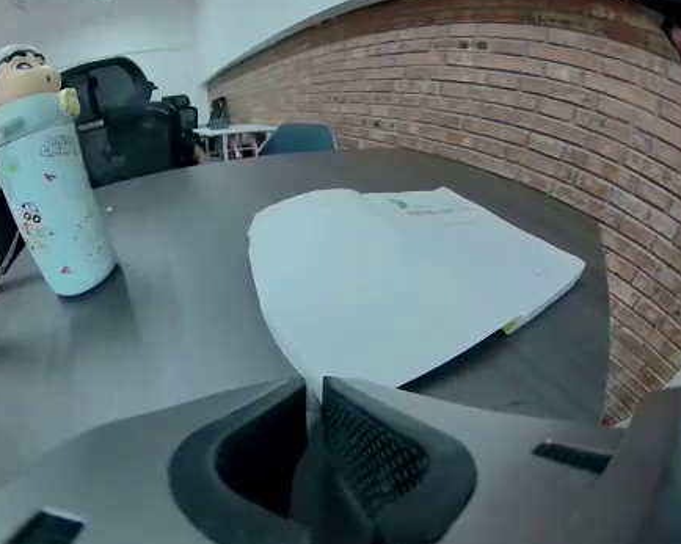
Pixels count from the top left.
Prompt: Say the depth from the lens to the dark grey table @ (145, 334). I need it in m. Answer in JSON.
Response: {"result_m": 0.136}

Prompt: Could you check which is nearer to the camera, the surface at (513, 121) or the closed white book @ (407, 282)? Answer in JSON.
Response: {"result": "closed white book @ (407, 282)"}

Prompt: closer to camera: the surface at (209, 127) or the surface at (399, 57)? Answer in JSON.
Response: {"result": "surface at (399, 57)"}

